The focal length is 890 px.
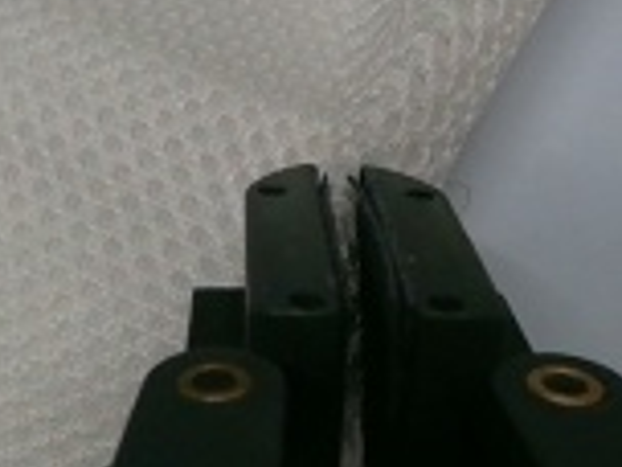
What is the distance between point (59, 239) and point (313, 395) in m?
0.044

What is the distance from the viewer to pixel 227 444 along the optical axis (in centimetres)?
6.5

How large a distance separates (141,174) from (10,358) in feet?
0.090

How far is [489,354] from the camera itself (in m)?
0.075

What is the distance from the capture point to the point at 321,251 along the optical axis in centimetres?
8.7

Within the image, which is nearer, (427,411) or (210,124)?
(427,411)

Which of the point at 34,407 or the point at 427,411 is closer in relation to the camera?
the point at 427,411

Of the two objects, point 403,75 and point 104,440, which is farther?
point 403,75

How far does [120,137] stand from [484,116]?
4.8 cm

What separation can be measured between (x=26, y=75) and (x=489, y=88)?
0.206 ft

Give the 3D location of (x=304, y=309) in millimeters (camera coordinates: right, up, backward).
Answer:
(-1, -7, -78)

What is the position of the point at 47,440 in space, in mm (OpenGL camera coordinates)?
(-29, -22, -95)

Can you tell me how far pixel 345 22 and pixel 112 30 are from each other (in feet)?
0.112

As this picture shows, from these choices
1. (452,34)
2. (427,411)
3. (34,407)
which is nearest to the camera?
(427,411)

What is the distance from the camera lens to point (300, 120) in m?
0.116

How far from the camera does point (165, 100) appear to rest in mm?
116

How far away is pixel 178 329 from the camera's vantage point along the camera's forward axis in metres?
0.099

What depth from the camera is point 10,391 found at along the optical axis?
9.8 centimetres

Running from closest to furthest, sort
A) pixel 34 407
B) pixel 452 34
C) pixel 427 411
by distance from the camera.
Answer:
pixel 427 411 → pixel 34 407 → pixel 452 34

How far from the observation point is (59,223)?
0.109 meters

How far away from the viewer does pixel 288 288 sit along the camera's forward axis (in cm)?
8.1

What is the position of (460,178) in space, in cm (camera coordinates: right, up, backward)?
(1.9, 0.7, -11.3)
